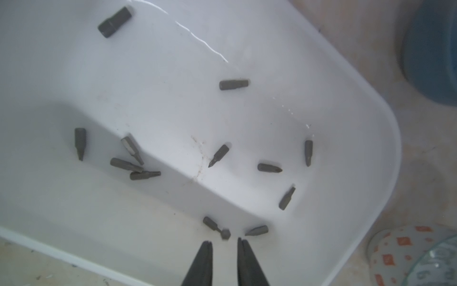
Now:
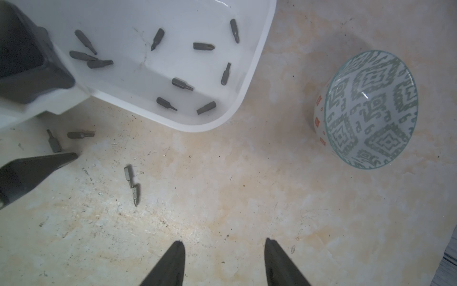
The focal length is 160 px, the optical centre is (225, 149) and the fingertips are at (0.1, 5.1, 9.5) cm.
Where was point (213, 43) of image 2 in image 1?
[281, 164]
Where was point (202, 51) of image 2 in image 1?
[267, 173]
